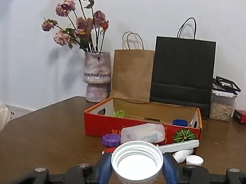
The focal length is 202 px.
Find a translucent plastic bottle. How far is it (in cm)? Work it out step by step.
Position in the image: (144, 133)
Opposite edges: (120, 133), (165, 133)
Size in the image = 165 − 120 = 45 px
True size ≈ 10.3 cm
Depth = focal length × true size / size in the image = 202 × 10.3 / 45 = 46.2 cm
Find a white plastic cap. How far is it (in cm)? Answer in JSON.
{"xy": [137, 164], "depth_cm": 13.3}
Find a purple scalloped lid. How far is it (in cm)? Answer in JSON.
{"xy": [111, 140], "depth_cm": 51.2}
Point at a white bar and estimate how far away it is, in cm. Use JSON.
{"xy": [180, 145], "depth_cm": 46.4}
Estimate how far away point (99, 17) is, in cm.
76.0
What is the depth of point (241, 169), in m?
0.430
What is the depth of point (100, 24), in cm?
77.5
